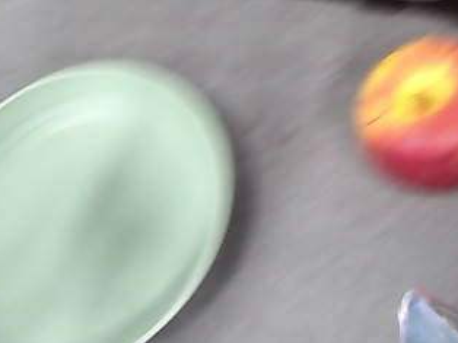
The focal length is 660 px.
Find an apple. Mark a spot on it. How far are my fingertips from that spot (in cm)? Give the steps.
Where the fingertips would meet: at (180, 310), depth: about 13.4 cm
Apple: at (432, 113), depth: about 31.1 cm
Ahead = object depth - fingertip depth = 31.1 - 13.4 = 17.7 cm
Right of the fingertips: about 11.9 cm
Down from the fingertips: about -5.9 cm
Distance = sqrt(ahead^2 + right^2 + down^2) = sqrt(17.7^2 + 11.9^2 + (-5.9)^2) = 22.1 cm
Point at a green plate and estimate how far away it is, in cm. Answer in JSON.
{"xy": [73, 219], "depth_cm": 41.9}
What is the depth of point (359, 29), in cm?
41.6
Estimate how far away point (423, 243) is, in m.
0.35
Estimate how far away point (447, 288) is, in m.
0.34
